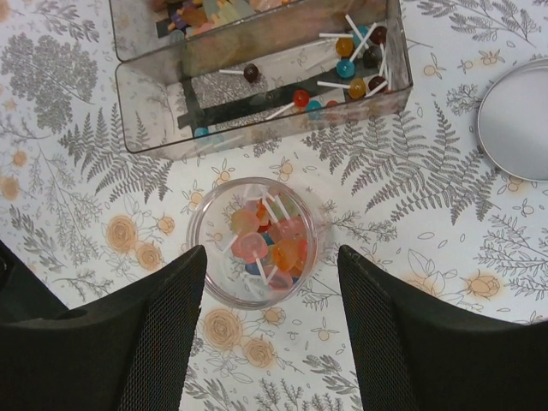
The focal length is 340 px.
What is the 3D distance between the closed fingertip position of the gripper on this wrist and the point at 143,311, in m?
0.076

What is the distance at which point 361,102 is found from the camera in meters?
0.229

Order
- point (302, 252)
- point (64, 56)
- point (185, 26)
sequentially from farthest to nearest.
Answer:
point (64, 56), point (185, 26), point (302, 252)

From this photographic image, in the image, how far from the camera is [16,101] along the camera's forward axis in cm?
40.2

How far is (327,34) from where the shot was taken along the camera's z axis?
264mm

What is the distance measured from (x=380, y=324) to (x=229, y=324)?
0.253m

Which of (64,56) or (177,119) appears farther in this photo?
(64,56)

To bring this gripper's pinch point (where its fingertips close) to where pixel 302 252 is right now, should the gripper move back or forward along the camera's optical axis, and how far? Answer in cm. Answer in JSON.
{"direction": "forward", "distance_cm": 8.5}

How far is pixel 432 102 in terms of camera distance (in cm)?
26.5

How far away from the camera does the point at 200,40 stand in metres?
0.265

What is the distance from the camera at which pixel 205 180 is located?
1.071ft

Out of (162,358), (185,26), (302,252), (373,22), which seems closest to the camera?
(162,358)

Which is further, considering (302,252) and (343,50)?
(343,50)

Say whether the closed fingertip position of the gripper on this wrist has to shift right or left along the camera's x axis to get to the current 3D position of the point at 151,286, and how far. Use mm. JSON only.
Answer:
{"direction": "left", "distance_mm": 34}

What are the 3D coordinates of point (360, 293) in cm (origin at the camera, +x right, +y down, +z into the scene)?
(2.8, 2.7, 10.9)

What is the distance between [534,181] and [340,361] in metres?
0.207

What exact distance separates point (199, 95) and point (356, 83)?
151mm

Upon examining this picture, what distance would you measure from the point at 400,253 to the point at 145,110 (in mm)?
258

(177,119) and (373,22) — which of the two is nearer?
(373,22)

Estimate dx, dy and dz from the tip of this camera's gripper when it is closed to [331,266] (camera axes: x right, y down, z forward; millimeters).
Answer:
(51, 30, 141)

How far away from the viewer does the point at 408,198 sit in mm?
271

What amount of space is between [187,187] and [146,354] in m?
0.263

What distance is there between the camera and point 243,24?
0.825 feet

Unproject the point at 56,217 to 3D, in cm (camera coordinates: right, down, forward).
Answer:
(-25.0, 1.0, 38.3)

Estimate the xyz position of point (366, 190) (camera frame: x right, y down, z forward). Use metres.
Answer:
(0.077, -0.016, 0.281)

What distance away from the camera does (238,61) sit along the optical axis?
307mm
